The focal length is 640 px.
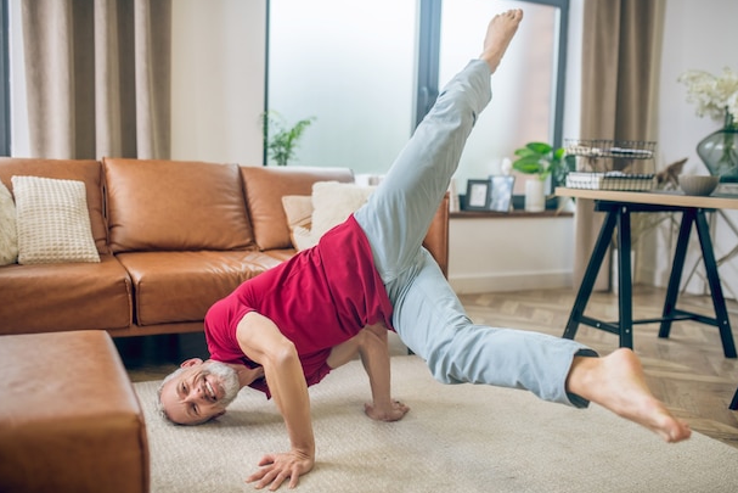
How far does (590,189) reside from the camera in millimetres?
2955

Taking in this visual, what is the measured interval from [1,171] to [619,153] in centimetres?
295

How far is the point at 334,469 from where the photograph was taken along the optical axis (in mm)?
1775

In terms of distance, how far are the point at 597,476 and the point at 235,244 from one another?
1993 millimetres

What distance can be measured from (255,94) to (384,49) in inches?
39.4

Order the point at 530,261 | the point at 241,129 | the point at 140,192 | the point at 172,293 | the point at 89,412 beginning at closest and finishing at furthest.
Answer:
the point at 89,412 → the point at 172,293 → the point at 140,192 → the point at 241,129 → the point at 530,261

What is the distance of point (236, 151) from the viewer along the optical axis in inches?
150

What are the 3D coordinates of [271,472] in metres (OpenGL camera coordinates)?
(-0.26, -0.60, -1.69)

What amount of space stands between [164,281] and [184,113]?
4.98 ft

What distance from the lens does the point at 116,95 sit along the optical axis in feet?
10.9

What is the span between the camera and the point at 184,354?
111 inches

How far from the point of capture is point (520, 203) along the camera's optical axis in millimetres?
4808

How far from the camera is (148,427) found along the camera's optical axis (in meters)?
2.02

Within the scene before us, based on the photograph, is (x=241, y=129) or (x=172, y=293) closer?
(x=172, y=293)

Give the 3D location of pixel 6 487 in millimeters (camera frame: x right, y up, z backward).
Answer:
(-611, -406, -1085)

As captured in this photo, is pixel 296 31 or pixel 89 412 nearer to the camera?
pixel 89 412

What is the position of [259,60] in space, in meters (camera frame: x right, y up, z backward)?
(-0.65, 1.10, -3.80)

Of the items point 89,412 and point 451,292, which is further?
point 451,292

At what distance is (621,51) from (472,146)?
4.17 ft

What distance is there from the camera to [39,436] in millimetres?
1121

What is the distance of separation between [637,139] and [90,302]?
3911 millimetres

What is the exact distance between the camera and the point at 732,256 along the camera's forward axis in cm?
384

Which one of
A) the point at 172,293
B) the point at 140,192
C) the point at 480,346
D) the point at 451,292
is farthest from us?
the point at 140,192
